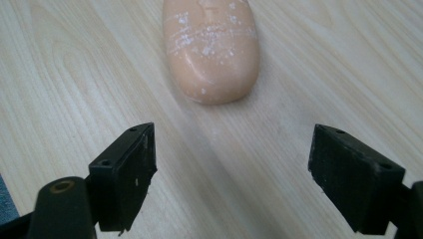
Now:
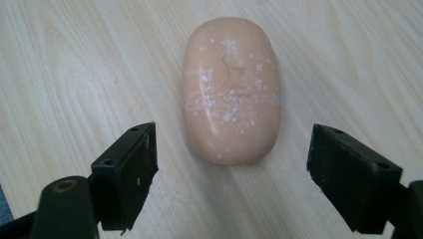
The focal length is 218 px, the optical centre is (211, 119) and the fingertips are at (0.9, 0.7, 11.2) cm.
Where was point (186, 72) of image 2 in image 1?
[164, 20]
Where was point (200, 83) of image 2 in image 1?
[177, 25]
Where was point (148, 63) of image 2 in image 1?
[130, 27]
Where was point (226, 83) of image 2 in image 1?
[202, 22]
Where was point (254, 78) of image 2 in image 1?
[228, 15]
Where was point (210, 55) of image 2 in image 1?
[184, 1]
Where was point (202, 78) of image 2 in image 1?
[179, 21]
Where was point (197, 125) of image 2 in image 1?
[178, 64]
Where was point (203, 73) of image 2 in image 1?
[179, 16]
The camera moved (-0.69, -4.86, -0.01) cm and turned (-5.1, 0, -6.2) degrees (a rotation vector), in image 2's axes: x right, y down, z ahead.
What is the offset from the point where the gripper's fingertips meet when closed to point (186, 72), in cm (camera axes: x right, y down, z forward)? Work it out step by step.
Match in image 1: (164, 20)
Lens distortion: small
With the camera's turn undone = (164, 20) rotated by (5.1, 0, 6.2) degrees = (174, -9)
Parallax in y = -9 - 72 = -81 px
Pixels from centre = -9 - 119 = -128 px
Depth = (focal length × move down - pixels from centre × move ahead) / parallax = (218 × (-4.86) - (-128) × (-0.01)) / (-81) = (-1059.48 - 1.28) / (-81) = -1060.76 / (-81) = 13.1 cm
Right of the camera = (x - centre x) × depth / focal length = (186 - 211) × 13.1 / 218 = -1.5 cm
Down from the camera = (y - centre y) × depth / focal length = (72 - 119) × 13.1 / 218 = -2.8 cm
Offset = (right, down, depth) - fingertips = (-1.5, -2.8, 13.1) - (0.9, 0.7, 11.2) = (-2.4, -3.5, 1.9) cm
Between the fingers? no
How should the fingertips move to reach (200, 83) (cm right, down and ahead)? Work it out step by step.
Match in image 1: (177, 25)
Lens distortion: small
With the camera's turn undone = (177, 25) rotated by (5.1, 0, 6.2) degrees = (187, -2)
Parallax in y = -2 - 83 = -85 px
Pixels from centre = -2 - 119 = -121 px
Depth = (focal length × move down - pixels from centre × move ahead) / parallax = (218 × (-4.86) - (-121) × (-0.01)) / (-85) = (-1059.48 - 1.21) / (-85) = -1060.69 / (-85) = 12.5 cm
Right of the camera = (x - centre x) × depth / focal length = (200 - 211) × 12.5 / 218 = -0.6 cm
Down from the camera = (y - centre y) × depth / focal length = (83 - 119) × 12.5 / 218 = -2.1 cm
Offset = (right, down, depth) - fingertips = (-0.6, -2.1, 12.5) - (0.9, 0.7, 11.2) = (-1.5, -2.8, 1.3) cm
Between the fingers? no
